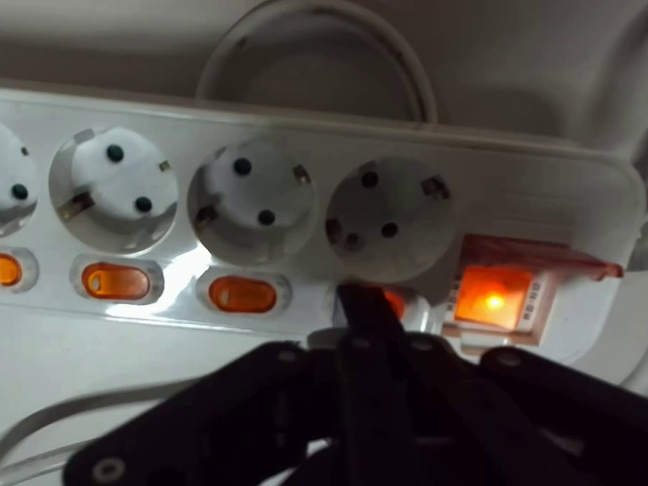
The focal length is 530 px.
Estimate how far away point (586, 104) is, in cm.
20.1
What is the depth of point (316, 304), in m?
0.18
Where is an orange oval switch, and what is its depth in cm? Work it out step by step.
Location: (239, 295)
Endpoints: (209, 293), (277, 295)
Size in pixels = √((277 - 209)² + (295 - 293)²) = 68 px
True size ≈ 2.2 cm
Distance = focal length · true size / size in pixels = 530 · 2.2 / 68 = 17.1 cm
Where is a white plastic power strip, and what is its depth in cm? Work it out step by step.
Location: (535, 190)
Endpoints: (205, 327), (225, 111)
Size in pixels = √((225 - 205)² + (327 - 111)²) = 217 px
True size ≈ 7.1 cm
Distance = focal length · true size / size in pixels = 530 · 7.1 / 217 = 17.3 cm
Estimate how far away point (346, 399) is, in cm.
9.8
